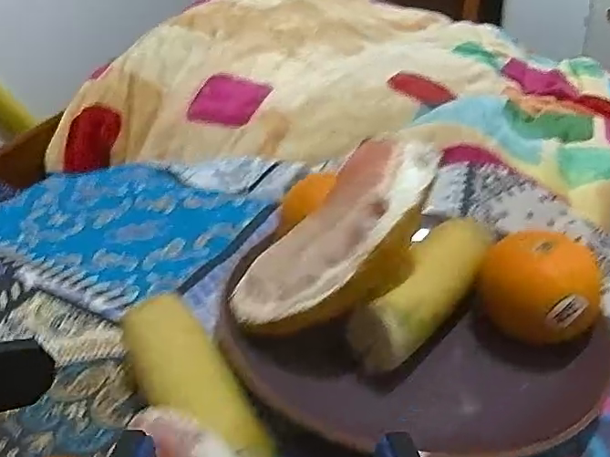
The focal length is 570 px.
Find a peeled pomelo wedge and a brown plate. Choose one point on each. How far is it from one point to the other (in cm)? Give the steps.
Peeled pomelo wedge: pixel (346, 255), depth: about 23.2 cm
Brown plate: pixel (477, 396), depth: about 23.5 cm
Difference in the image plane: about 8.6 cm
Depth difference = 23.5 - 23.2 = 0.3 cm
Distance = sqrt(difference in the image plane^2 + depth difference^2) = sqrt(8.6^2 + 0.3^2) = 8.6 cm
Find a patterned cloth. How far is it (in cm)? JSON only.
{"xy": [264, 66], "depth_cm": 67.1}
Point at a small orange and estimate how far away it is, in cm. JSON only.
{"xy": [538, 276], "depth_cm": 23.3}
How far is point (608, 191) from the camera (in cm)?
46.9
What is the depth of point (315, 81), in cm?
62.8
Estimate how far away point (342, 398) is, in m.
0.235
